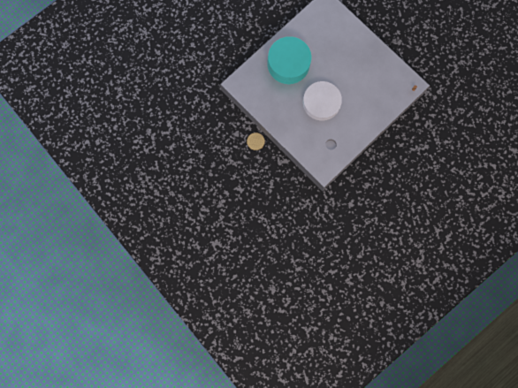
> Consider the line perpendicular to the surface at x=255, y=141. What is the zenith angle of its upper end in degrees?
About 0 degrees.
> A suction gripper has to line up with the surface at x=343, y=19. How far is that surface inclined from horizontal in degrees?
About 0 degrees.
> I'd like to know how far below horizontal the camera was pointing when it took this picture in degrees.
About 79 degrees.
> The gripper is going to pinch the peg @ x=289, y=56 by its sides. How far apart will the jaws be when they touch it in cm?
About 5 centimetres.
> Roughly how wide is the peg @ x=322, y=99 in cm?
About 5 centimetres.
